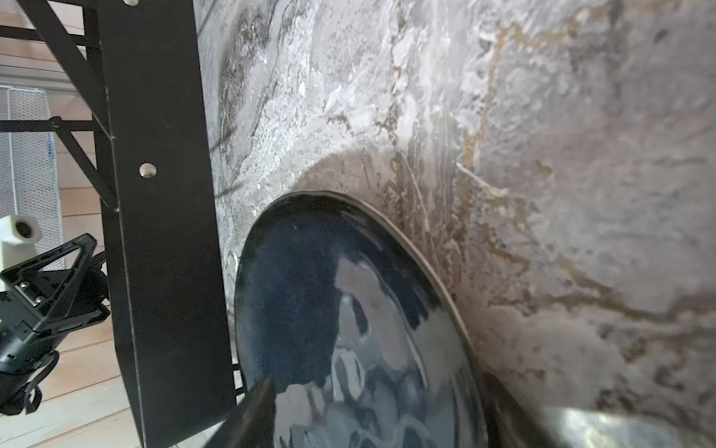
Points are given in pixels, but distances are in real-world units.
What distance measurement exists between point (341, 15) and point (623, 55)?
10.1 cm

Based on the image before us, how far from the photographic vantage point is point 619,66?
62 mm

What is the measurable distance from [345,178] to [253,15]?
4.85 inches

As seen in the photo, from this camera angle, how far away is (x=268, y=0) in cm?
17.7

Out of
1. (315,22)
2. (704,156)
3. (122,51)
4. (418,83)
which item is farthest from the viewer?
(122,51)

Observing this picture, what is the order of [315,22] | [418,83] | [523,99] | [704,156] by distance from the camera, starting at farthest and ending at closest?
[315,22]
[418,83]
[523,99]
[704,156]

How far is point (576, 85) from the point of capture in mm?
68

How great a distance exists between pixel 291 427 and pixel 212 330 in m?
0.088

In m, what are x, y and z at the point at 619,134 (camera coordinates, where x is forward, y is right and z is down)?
(0.064, 0.052, -0.017)

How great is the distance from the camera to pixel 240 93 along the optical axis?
22.2cm

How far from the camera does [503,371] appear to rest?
92mm

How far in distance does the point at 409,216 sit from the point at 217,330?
167 mm

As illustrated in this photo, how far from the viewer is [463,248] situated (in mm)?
97

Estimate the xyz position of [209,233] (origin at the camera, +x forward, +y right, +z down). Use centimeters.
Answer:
(22.2, -9.5, 0.5)

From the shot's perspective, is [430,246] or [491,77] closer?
[491,77]

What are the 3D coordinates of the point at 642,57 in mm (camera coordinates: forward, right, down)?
(59, 54, -29)

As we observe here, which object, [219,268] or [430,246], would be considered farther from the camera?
[219,268]

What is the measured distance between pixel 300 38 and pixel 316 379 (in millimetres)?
143

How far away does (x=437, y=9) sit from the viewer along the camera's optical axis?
9.4 cm

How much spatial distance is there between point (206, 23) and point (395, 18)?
22.3 centimetres

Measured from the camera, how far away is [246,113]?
218 millimetres

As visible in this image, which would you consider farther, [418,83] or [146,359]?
[146,359]

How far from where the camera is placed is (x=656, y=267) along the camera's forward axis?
2.44 inches
